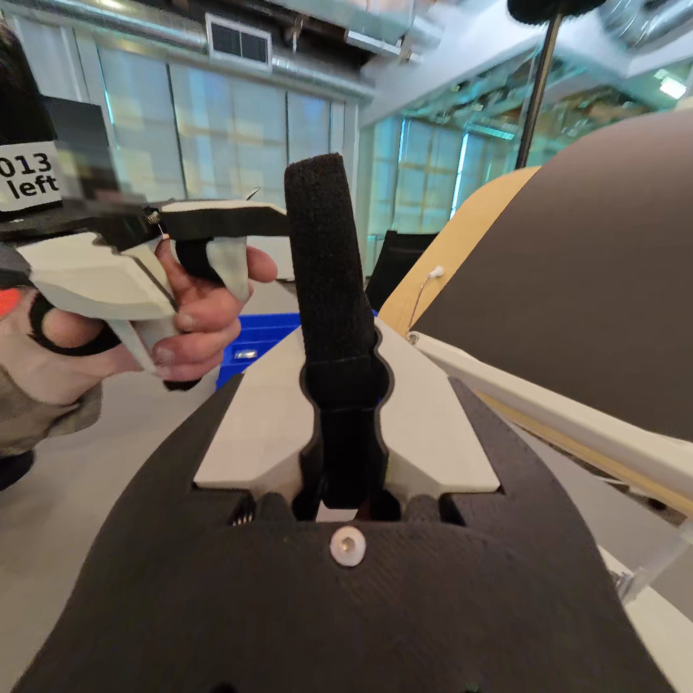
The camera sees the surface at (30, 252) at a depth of 11.5 centimeters.
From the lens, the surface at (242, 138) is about 424.7 centimeters away.
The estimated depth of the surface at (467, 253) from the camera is 27.5 centimeters.
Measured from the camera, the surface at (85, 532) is 25.4 centimeters away.
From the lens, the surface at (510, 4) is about 125.0 centimeters away.
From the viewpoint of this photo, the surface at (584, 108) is 382.0 centimeters away.
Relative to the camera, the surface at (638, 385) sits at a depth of 15.2 centimeters.
